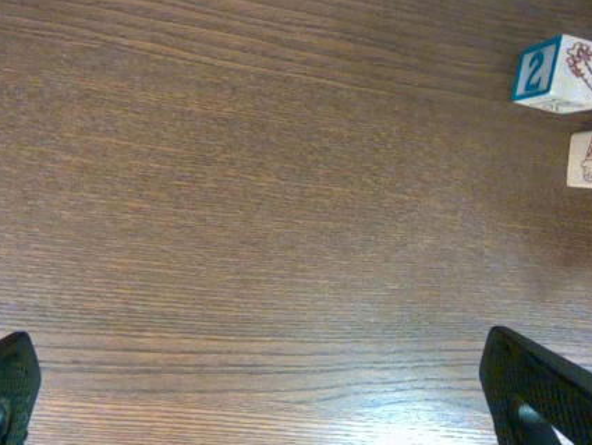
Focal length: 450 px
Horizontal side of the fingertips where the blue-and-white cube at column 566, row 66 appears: right
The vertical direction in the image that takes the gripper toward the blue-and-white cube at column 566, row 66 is up.
